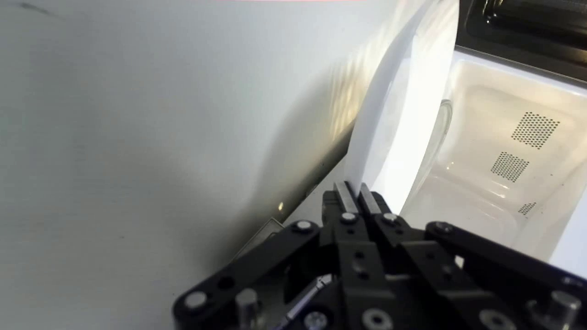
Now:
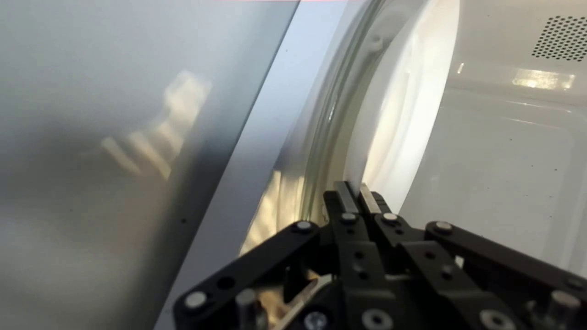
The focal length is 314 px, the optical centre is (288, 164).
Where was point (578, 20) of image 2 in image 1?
[514, 157]
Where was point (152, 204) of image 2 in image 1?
[323, 148]
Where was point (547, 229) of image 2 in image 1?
hidden
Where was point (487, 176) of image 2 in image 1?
hidden
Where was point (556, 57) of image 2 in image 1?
[503, 175]
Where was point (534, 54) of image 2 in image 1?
[491, 170]
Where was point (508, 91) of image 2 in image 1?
[473, 188]
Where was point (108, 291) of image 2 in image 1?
[298, 173]
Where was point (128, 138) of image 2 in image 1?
[335, 118]
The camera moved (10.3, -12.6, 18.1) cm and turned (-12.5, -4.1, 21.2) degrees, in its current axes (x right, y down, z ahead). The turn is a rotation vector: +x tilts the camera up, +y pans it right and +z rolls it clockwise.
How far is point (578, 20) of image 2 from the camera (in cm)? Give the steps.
Match in image 1: (514, 157)
Lens distortion: small
Without the rotation = (514, 157) rotated by (12.5, 4.1, -21.2) degrees = (531, -11)
Disparity in x = 531 - 578 = -47 px
Pixels from centre = 531 - 288 = 243 px
Depth = (focal length · move right - pixels from centre · move ahead) / disparity = (314 · 10.3 - 243 · 18.1) / (-47) = (3234.2 - 4398.3) / (-47) = -1164.1 / (-47) = 24.8 cm
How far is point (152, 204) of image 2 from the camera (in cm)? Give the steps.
Match in image 1: (323, 148)
Lens distortion: small
Without the rotation = (323, 148) rotated by (12.5, 4.1, -21.2) degrees = (326, 62)
Disparity in x = 326 - 152 = 174 px
Pixels from centre = 326 - 288 = 38 px
Depth = (focal length · move right - pixels from centre · move ahead) / disparity = (314 · 10.3 - 38 · 18.1) / 174 = (3234.2 - 687.8) / 174 = 2546.4 / 174 = 14.6 cm
